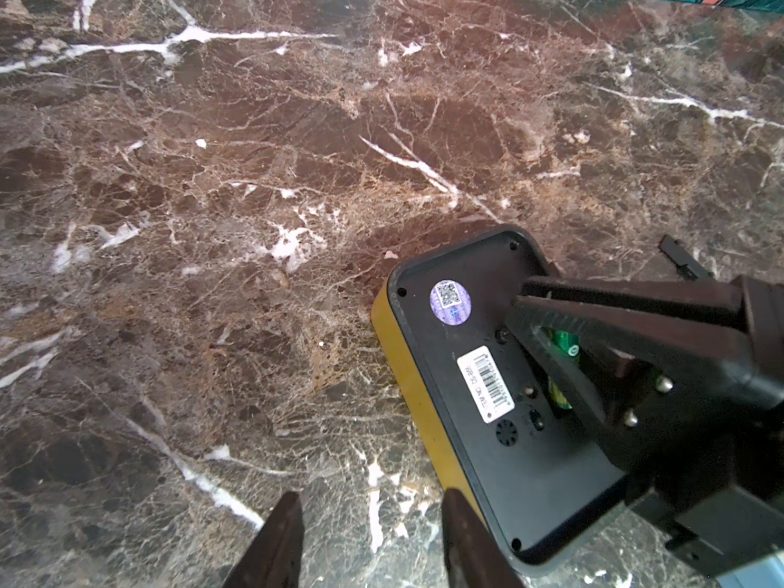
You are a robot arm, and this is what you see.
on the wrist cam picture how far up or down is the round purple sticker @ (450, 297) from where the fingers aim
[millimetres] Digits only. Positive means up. 7
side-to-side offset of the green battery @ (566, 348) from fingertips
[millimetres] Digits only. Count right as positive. 96
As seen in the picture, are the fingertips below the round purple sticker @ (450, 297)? yes
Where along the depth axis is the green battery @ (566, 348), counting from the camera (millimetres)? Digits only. 174
